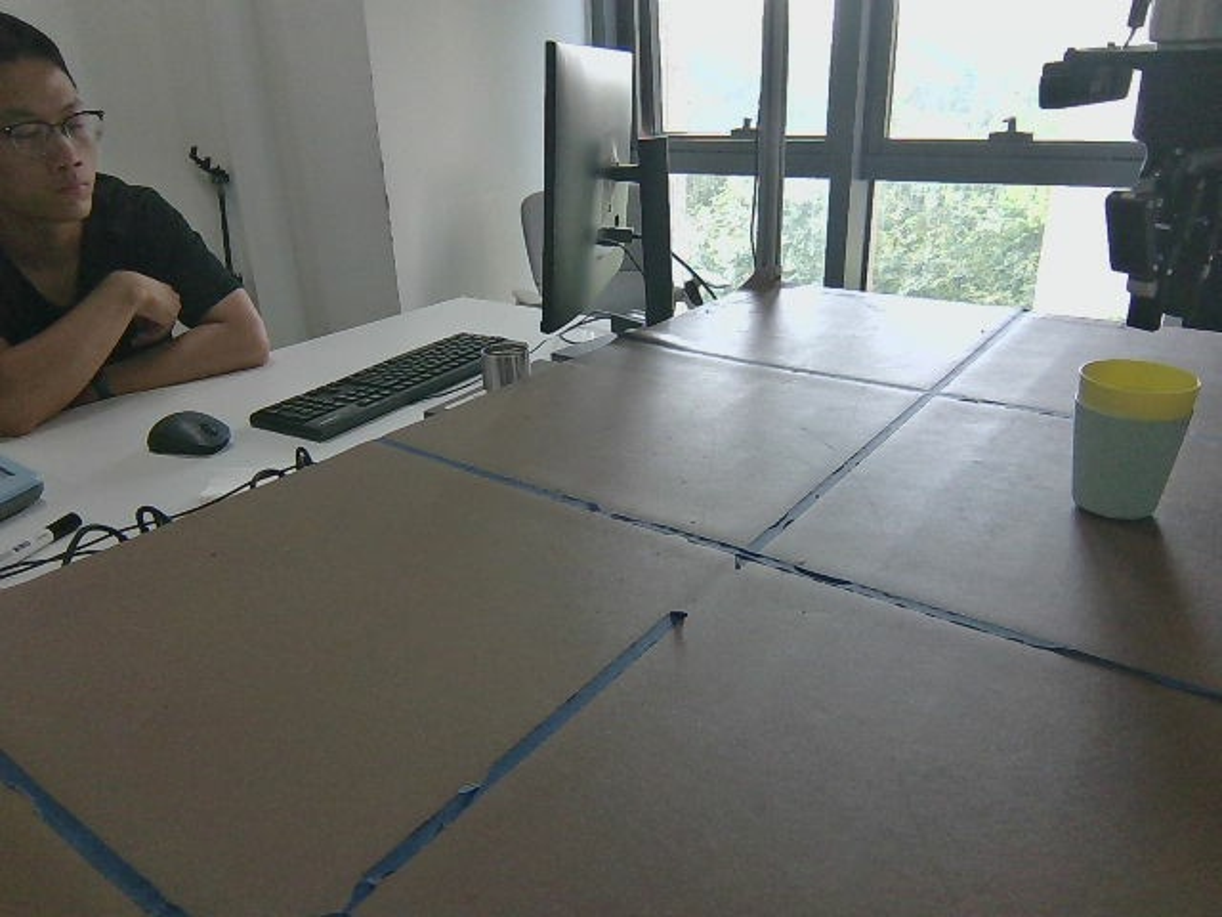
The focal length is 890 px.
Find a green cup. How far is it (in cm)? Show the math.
Location: (1135, 405)
Edges: (1123, 519), (1141, 362)
Apparent span = √((1141 − 1123)² + (519 − 362)²) = 158 px
Actual span ≈ 11.7 cm
Distance = focal length × actual span / apparent span = 890 × 11.7 / 158 = 65.9 cm
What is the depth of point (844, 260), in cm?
251.1
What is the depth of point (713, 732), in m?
0.453
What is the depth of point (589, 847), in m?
0.388
